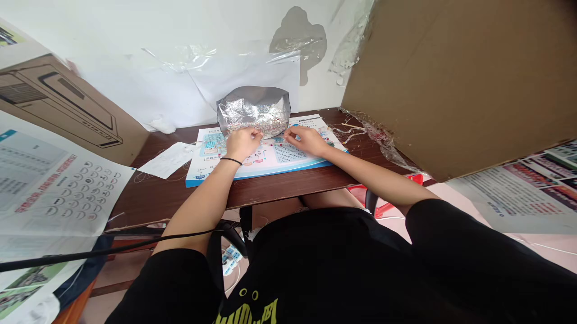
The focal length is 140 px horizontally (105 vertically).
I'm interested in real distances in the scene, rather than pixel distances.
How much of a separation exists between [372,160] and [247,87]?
403mm

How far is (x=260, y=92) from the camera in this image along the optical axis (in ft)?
1.29

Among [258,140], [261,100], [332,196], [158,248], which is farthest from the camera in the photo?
[332,196]

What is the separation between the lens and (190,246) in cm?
22.9

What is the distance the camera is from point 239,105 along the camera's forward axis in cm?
42.4

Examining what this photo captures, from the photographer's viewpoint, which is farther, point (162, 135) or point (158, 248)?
point (162, 135)

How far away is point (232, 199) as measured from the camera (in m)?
0.32

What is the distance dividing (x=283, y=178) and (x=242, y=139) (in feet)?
0.50

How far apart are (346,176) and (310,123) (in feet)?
0.90

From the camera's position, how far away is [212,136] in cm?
46.1

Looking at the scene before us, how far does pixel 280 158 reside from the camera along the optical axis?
387 mm

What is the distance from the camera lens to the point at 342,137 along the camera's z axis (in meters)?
0.43

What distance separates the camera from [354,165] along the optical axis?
301 mm

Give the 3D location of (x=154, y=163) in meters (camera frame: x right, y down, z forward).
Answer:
(-0.367, 0.002, 0.400)

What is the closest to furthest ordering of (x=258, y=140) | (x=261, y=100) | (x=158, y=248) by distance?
(x=158, y=248)
(x=258, y=140)
(x=261, y=100)

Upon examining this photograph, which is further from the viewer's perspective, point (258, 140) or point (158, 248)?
point (258, 140)

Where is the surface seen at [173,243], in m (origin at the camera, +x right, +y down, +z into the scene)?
(-0.174, 0.164, 0.221)

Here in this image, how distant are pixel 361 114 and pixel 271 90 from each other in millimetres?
301

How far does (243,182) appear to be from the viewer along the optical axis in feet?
1.12

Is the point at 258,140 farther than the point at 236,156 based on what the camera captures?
Yes

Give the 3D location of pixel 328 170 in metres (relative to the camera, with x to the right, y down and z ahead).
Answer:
(0.103, 0.027, 0.355)

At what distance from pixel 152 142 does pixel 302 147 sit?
0.48 m

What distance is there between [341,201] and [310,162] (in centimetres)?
22.0
